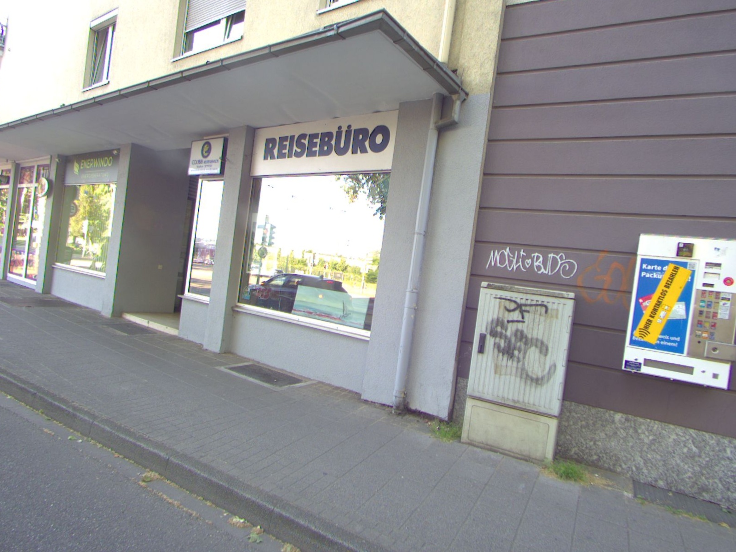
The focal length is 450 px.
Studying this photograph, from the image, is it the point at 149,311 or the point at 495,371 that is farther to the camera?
the point at 149,311

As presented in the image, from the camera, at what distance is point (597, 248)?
3.86 metres

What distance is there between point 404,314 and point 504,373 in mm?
1221

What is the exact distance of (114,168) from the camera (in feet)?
30.1

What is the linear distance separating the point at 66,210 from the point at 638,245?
11.9 metres

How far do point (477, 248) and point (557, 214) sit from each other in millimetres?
754

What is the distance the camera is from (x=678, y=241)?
3407mm

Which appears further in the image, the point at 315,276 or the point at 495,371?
the point at 315,276

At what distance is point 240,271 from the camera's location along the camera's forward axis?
658 centimetres

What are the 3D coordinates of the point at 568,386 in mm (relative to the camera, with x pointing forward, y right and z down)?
(3800, 1687, 895)

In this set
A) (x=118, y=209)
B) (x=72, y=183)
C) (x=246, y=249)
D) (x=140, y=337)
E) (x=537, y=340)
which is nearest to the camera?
(x=537, y=340)

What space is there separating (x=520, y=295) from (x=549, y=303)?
23 cm

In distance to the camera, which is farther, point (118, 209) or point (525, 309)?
point (118, 209)

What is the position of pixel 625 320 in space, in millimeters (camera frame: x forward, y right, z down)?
(3750, 2135, 360)

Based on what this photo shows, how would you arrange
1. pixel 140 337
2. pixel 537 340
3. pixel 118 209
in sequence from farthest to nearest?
pixel 118 209, pixel 140 337, pixel 537 340

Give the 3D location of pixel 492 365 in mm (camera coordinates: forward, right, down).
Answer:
(3881, 1076, 744)

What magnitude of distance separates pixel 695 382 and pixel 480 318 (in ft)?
5.50

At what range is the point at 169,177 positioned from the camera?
29.9ft

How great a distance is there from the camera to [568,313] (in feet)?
11.9

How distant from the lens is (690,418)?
137 inches

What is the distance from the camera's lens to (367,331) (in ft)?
18.0

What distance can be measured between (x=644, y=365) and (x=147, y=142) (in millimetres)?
8287

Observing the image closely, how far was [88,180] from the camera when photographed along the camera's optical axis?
9835 millimetres
